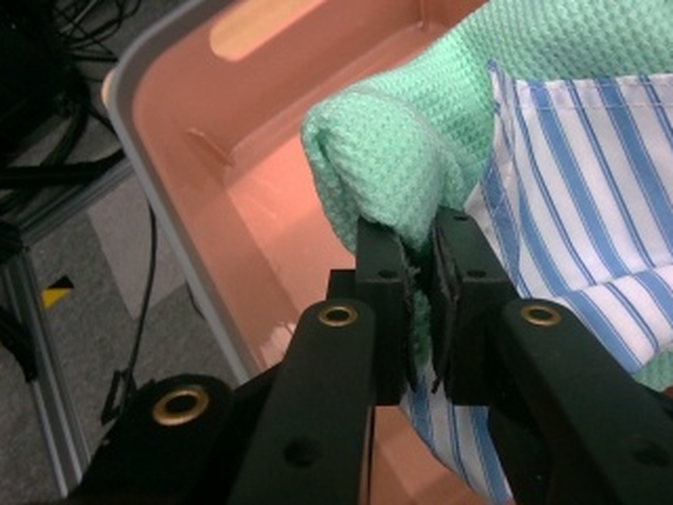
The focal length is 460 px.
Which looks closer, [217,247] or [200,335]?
[217,247]

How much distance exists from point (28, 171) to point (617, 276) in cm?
139.6

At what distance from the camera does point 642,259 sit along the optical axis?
0.100 m

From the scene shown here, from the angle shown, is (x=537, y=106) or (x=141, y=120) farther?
(x=141, y=120)

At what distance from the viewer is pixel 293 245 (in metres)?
0.264

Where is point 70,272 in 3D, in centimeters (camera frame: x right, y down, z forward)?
(-67.5, 5.1, 123.2)

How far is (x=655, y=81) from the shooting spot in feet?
0.319

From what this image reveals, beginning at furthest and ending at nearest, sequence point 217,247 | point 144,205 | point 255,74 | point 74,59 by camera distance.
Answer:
point 74,59 > point 144,205 > point 255,74 > point 217,247

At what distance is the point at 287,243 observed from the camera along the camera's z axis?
0.266 meters

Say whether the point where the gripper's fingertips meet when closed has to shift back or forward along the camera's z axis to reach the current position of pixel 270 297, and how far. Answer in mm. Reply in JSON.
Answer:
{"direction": "forward", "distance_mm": 116}

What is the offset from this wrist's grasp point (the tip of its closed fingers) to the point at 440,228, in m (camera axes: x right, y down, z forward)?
(0.002, -0.007, -0.013)

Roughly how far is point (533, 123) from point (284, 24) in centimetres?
18.3

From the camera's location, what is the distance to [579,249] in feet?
0.339

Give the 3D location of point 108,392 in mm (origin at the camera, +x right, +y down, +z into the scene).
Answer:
(-513, 317, 1084)

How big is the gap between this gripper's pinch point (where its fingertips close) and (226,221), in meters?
0.160

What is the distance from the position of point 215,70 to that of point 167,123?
39 mm

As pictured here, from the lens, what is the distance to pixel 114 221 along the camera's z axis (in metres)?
1.243

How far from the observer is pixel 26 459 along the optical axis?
1091 mm

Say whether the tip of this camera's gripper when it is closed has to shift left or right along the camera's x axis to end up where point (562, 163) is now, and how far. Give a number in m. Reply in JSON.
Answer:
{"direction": "right", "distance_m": 0.035}

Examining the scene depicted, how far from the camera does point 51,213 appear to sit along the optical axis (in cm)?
131.1

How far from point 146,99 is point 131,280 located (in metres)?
1.024

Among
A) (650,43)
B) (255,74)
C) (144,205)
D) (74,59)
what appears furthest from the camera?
(74,59)

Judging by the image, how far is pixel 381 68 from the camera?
0.287 m

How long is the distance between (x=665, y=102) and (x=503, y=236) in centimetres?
4.8

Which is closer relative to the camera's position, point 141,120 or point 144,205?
point 141,120

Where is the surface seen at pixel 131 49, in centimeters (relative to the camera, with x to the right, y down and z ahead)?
(-9.7, -9.7, 22.8)
